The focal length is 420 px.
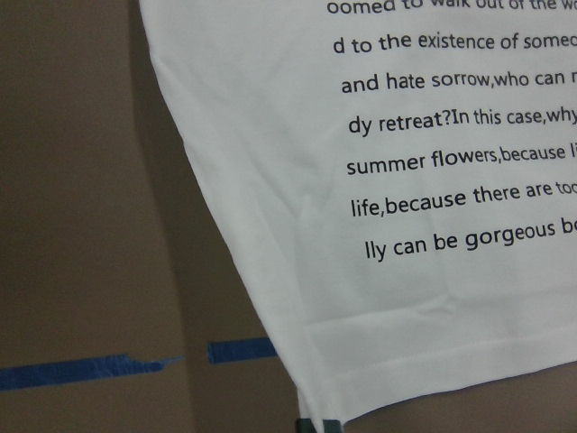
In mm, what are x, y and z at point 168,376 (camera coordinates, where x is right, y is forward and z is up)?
(-58, 201, -76)

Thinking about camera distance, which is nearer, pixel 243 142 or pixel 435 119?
pixel 243 142

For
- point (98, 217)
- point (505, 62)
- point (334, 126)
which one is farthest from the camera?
point (505, 62)

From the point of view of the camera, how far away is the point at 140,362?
20.0 cm

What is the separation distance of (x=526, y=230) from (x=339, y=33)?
152 mm

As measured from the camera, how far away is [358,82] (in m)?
0.227

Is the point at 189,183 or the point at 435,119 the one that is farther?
the point at 435,119

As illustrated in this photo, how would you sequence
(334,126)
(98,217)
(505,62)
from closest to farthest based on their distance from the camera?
(98,217) < (334,126) < (505,62)

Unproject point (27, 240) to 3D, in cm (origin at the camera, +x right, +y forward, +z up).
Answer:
(-12.2, 19.5, -1.0)

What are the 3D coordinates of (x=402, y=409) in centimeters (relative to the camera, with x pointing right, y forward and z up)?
(5.9, 22.0, -10.0)

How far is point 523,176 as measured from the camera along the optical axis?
241 mm

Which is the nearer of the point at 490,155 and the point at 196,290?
the point at 196,290

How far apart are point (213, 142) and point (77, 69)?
75 mm

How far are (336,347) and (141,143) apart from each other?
0.142 meters

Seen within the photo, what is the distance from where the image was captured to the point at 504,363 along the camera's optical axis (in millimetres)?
230

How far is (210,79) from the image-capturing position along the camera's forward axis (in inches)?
8.41

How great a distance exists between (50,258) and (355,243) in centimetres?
14.9

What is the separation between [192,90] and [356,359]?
6.32 inches

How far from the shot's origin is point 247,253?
0.195 meters

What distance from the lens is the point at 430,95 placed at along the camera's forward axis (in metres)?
0.234

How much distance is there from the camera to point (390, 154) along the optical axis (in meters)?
0.228

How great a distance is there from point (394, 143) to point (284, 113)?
6.2 cm

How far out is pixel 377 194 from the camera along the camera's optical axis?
0.225m
